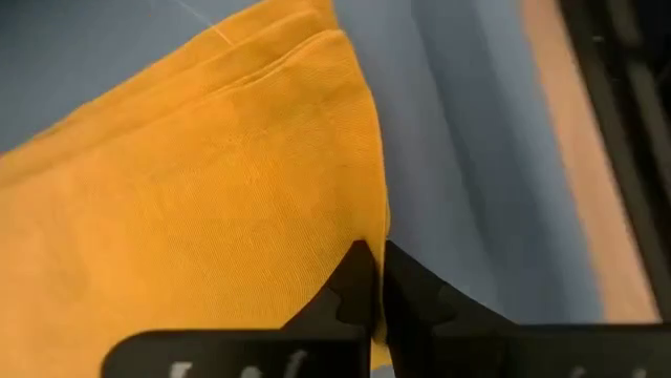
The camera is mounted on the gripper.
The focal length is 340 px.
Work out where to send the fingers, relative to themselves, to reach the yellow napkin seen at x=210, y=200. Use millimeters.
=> Left by 53mm, up by 14mm, forward by 10mm
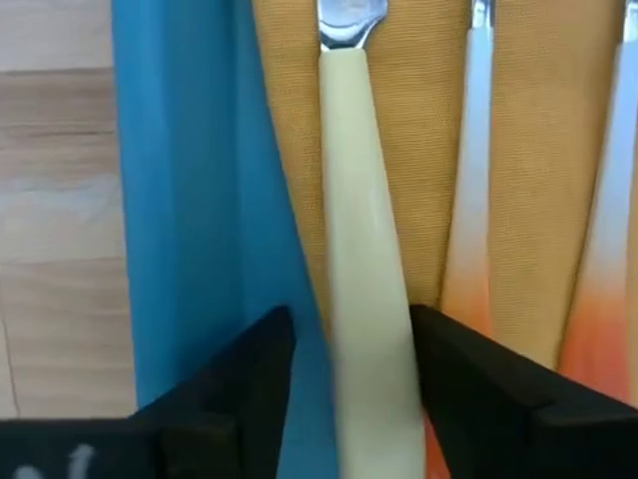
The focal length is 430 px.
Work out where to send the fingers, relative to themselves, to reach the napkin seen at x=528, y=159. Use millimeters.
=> Right by 38mm, up by 41mm, back by 2mm
